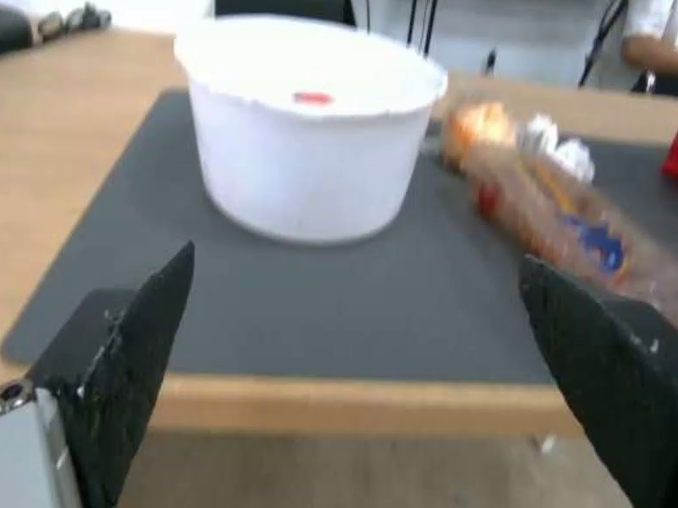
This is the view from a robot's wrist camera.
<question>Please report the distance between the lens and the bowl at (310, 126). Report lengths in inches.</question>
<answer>The camera is 11.6 in from the bowl at (310, 126).</answer>
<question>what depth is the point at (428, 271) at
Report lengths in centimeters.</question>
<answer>It's about 35.2 cm away.</answer>
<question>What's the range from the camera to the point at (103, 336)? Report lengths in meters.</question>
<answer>Close to 0.084 m.</answer>
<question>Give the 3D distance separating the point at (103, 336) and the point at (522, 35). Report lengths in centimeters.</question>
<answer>The distance is about 334.3 cm.</answer>
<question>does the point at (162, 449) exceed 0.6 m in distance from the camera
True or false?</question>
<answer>True</answer>
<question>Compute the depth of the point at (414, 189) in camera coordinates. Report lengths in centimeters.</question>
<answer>Approximately 45.0 cm.</answer>
